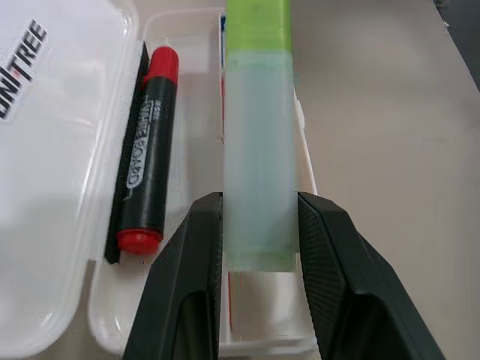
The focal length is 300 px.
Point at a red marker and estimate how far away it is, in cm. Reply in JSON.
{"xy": [142, 219], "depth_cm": 11.4}
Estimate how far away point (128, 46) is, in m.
0.17
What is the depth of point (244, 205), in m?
0.09
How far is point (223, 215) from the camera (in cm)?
9.2
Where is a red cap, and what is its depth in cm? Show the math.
Location: (163, 64)
Edges: (150, 64), (178, 65)
Span in pixels = sqrt((178 - 150)^2 + (65 - 64)^2) = 28 px
Real span: about 1.5 cm
Depth = focal length * real span / span in pixels = 300 * 1.5 / 28 = 16.1 cm
